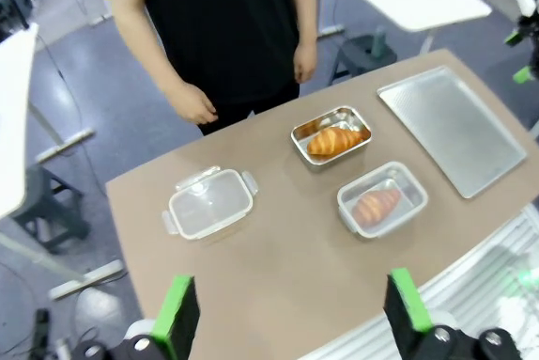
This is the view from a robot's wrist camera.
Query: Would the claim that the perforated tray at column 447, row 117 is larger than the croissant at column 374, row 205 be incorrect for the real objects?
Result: no
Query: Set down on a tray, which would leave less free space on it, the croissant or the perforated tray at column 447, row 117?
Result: the perforated tray
